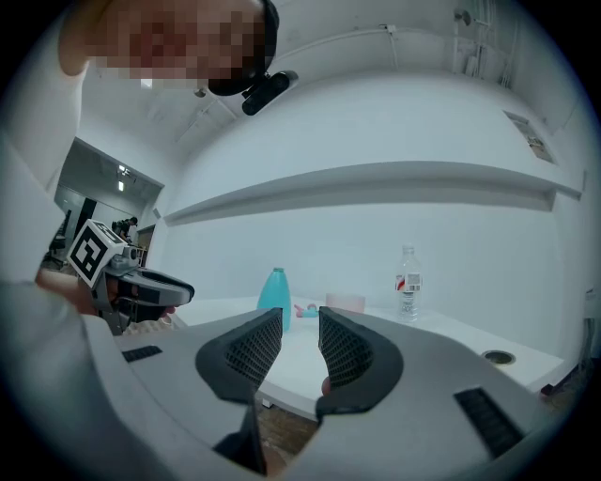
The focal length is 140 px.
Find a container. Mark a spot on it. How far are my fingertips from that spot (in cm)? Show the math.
Where the fingertips would meet: at (290, 305), depth ~ 10.7 cm
Container: at (273, 292), depth ~ 29.7 cm
Ahead = object depth - fingertip depth = 29.7 - 10.7 = 19.0 cm
Right of the fingertips ~ -4.9 cm
Down from the fingertips ~ 6.4 cm
Distance = sqrt(ahead**2 + right**2 + down**2) = sqrt(19.0**2 + (-4.9)**2 + 6.4**2) = 20.6 cm
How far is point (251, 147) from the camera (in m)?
1.26
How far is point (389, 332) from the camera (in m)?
0.06
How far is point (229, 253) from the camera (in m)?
1.18
